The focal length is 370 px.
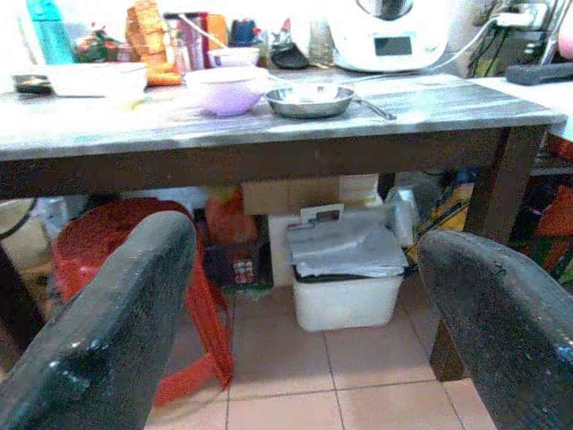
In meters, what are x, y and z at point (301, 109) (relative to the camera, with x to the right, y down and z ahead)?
(0.016, -0.162, 0.565)

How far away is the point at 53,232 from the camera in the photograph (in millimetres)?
1166

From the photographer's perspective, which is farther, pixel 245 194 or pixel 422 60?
pixel 245 194

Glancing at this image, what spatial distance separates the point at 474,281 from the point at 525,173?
684 mm

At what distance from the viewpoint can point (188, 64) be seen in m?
0.86

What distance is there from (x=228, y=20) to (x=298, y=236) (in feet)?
2.18

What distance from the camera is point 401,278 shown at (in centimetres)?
102.8

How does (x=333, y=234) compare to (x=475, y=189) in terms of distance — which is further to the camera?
(x=333, y=234)

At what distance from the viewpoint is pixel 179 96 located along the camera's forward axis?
2.640ft

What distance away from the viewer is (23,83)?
842mm

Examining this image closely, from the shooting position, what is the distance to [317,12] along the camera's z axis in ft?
3.44

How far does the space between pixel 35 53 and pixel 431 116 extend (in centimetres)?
110.3

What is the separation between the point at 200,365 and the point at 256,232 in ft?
1.55

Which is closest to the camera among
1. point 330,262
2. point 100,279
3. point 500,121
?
point 100,279

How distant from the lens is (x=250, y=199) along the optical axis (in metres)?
1.14

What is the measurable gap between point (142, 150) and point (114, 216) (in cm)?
38.4

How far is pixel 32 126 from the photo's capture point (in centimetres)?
64.6

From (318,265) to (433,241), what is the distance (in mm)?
918

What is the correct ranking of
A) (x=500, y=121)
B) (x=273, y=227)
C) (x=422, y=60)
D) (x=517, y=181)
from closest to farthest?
1. (x=500, y=121)
2. (x=517, y=181)
3. (x=422, y=60)
4. (x=273, y=227)

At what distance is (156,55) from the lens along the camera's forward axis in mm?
1004

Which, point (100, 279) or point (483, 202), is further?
point (483, 202)

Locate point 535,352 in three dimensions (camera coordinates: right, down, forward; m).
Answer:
(0.043, 0.024, 0.063)

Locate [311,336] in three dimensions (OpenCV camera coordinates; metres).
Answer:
(0.063, 0.378, 1.127)
